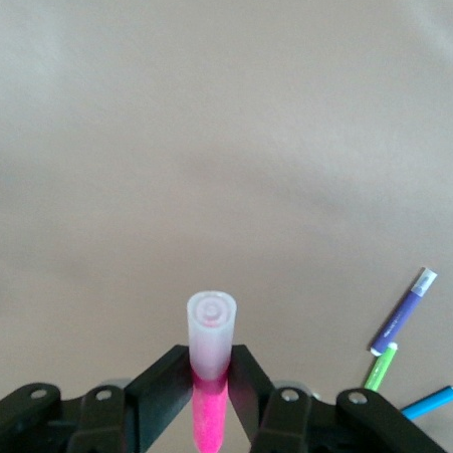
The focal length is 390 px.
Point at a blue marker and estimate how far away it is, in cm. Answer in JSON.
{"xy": [406, 307], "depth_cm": 49.6}
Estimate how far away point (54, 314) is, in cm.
42.4
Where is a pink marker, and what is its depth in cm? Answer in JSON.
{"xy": [212, 308], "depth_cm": 12.4}
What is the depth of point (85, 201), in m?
0.394
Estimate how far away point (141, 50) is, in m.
0.361
